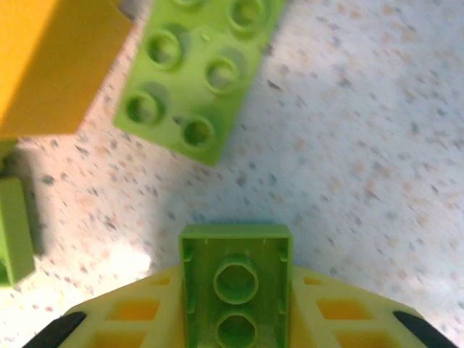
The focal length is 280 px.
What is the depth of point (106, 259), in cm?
9.6
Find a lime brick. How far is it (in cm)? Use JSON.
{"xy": [235, 286], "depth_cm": 8.2}
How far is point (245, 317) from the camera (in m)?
0.08
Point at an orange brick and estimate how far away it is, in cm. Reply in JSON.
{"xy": [51, 58], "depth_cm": 6.0}
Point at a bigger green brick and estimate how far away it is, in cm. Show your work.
Location: (199, 80)
Edge pixels: (141, 39), (249, 84)
Apparent span = √((249 - 141)² + (84 - 39)²) = 117 px
Real span ≈ 3.1 cm
Distance = focal length · real span / apparent span = 280 · 3.1 / 117 = 7.4 cm
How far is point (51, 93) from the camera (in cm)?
6.6
